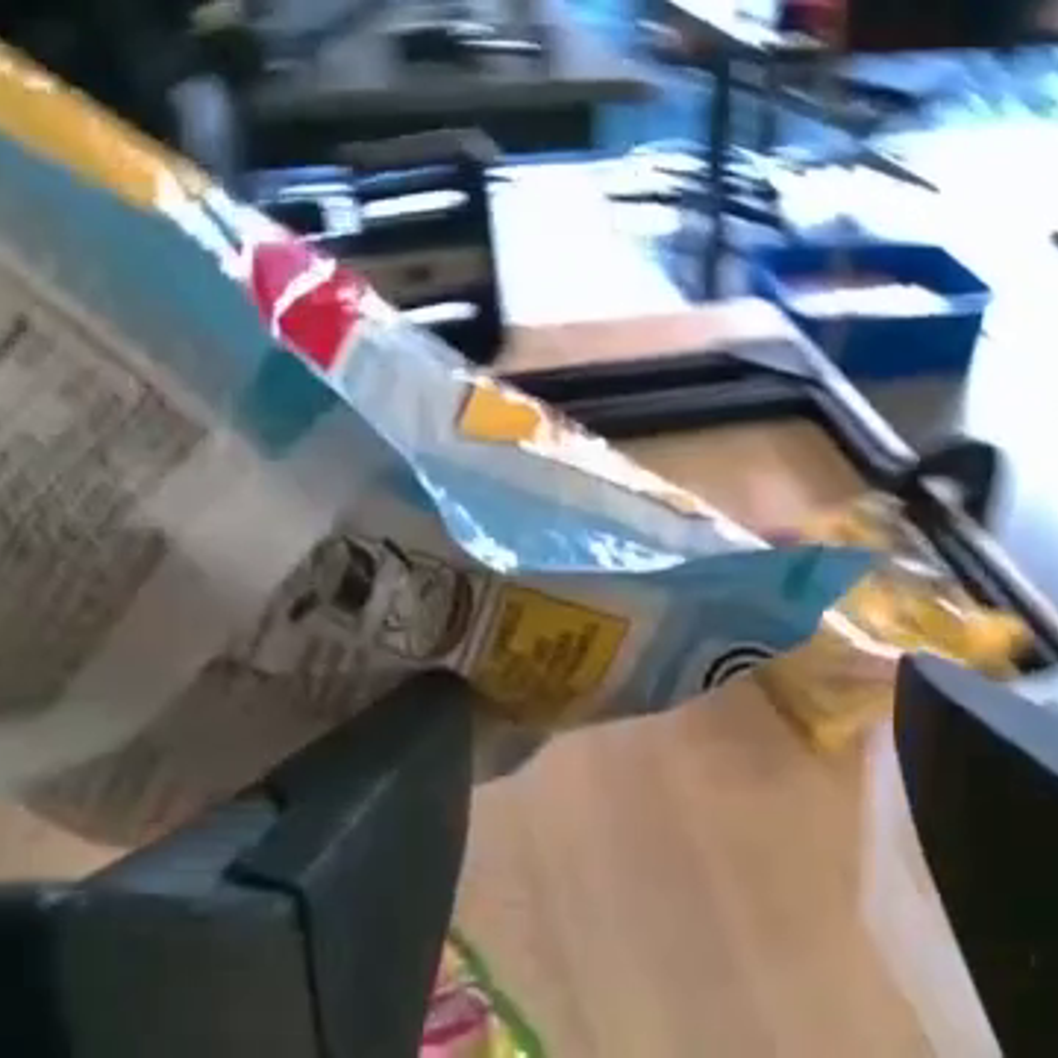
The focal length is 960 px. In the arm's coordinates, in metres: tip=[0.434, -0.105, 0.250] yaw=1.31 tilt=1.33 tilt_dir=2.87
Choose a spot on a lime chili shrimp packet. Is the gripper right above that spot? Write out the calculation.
Lime chili shrimp packet: at (192, 509)
Where the gripper would land: (697, 693)
Error right in the image ~ -0.052 m
Error up in the image ~ 0.001 m
Image right, in the arm's axes = (cos(yaw), sin(yaw)) = (cos(1.31), sin(1.31)) = (0.258, 0.966)
Image up, in the arm's axes = (-sin(yaw), cos(yaw)) = (-0.966, 0.258)
Move = error right * image right + error up * image up = -0.052 * (0.258, 0.966) + 0.001 * (-0.966, 0.258) = (-0.014, -0.050) m
Target = tip + move = (0.434, -0.105) + (-0.014, -0.050) = (0.420, -0.155) m
Distance to move = sqrt((-0.014)**2 + (-0.050)**2) = 0.052 m
Lined up (within 0.02 m)? 0.052 >= 0.02, so no
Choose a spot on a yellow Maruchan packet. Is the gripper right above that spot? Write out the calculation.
Yellow Maruchan packet: at (903, 612)
Where the gripper would land: (697, 693)
Error right in the image ~ 0.130 m
Error up in the image ~ 0.262 m
Image right, in the arm's axes = (cos(yaw), sin(yaw)) = (cos(1.31), sin(1.31)) = (0.258, 0.966)
Image up, in the arm's axes = (-sin(yaw), cos(yaw)) = (-0.966, 0.258)
Move = error right * image right + error up * image up = 0.130 * (0.258, 0.966) + 0.262 * (-0.966, 0.258) = (-0.220, 0.193) m
Target = tip + move = (0.434, -0.105) + (-0.220, 0.193) = (0.214, 0.088) m
Distance to move = sqrt((-0.220)**2 + 0.193**2) = 0.293 m
Lined up (within 0.02 m)? 0.293 >= 0.02, so no
